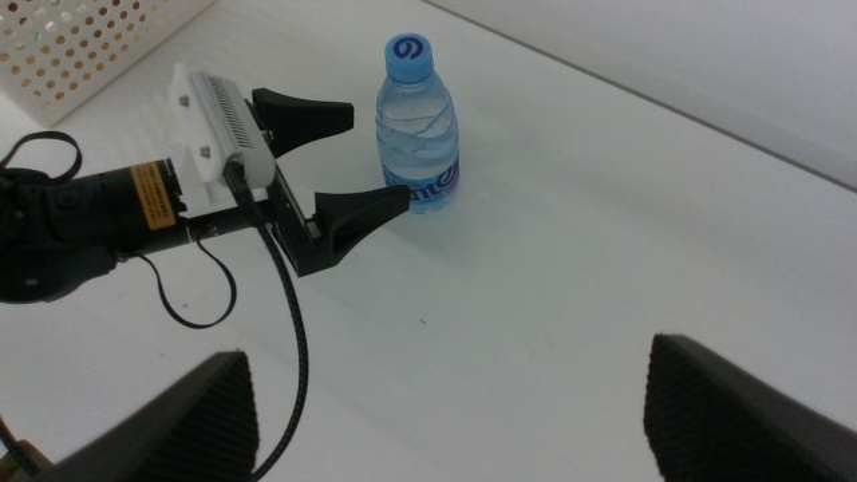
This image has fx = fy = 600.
To be in line with the bottle located at (x=415, y=114), the fingertips should slide 15mm to the left.
From the hand camera's perspective, the bottle located at (x=415, y=114) is offset from the gripper centerline by 9mm up.
The camera is separated from the bottle located at (x=415, y=114) by 439mm.
